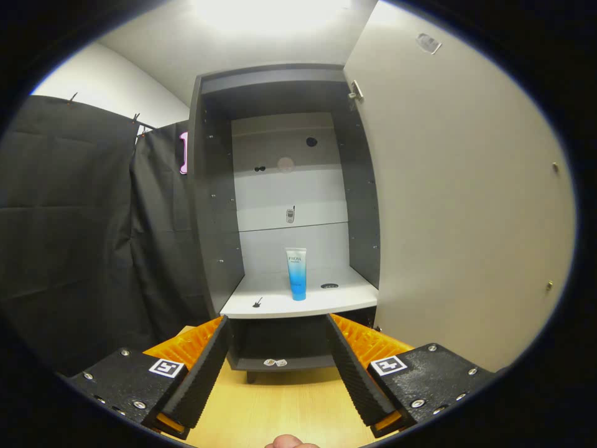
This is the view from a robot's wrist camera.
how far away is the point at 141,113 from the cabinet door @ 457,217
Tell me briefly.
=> Somewhere around 1.803 metres.
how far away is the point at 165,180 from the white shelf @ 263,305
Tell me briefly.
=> Somewhere around 0.966 metres.
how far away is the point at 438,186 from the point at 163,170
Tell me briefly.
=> Somewhere around 1.202 metres.
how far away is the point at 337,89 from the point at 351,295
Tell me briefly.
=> Somewhere around 0.587 metres.
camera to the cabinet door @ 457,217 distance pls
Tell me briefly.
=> 0.182 metres.
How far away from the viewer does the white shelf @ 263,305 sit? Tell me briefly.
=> Roughly 0.379 metres from the viewpoint.
